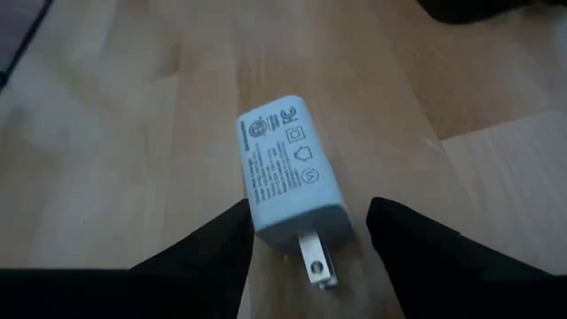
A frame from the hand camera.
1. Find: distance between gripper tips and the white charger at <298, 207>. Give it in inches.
1.6 inches
